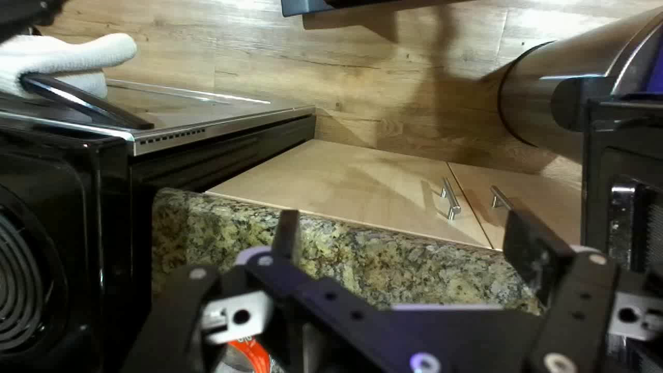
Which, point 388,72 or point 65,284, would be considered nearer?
point 65,284

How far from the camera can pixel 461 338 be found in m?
0.087

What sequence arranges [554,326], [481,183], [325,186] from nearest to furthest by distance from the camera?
[554,326]
[325,186]
[481,183]

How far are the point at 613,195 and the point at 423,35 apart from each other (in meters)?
0.954

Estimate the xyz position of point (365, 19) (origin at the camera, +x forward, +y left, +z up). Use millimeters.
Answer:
(1137, -94, 503)

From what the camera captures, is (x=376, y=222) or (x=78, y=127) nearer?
(x=78, y=127)

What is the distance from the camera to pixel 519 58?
108.1cm

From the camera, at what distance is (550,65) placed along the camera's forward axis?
79.5 cm

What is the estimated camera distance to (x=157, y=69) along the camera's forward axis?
129.3cm

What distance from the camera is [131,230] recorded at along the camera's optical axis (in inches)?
16.57

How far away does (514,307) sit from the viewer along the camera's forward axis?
38.2cm

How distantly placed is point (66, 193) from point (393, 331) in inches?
16.23

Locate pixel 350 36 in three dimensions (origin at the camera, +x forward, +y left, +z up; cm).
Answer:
(115.4, -5.1, 45.9)

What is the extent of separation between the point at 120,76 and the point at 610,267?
1.521m

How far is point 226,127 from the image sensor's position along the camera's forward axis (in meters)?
0.598

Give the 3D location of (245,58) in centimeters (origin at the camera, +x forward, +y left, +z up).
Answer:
(122.8, 28.6, 41.8)

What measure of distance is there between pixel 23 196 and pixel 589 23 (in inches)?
50.59

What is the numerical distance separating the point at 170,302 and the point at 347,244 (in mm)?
309

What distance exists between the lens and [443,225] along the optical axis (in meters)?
0.532

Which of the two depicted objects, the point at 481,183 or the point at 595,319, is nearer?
the point at 595,319

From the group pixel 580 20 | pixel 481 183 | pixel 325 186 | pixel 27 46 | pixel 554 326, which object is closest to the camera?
pixel 554 326

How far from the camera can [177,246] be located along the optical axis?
0.439 m

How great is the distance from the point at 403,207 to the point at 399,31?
734mm
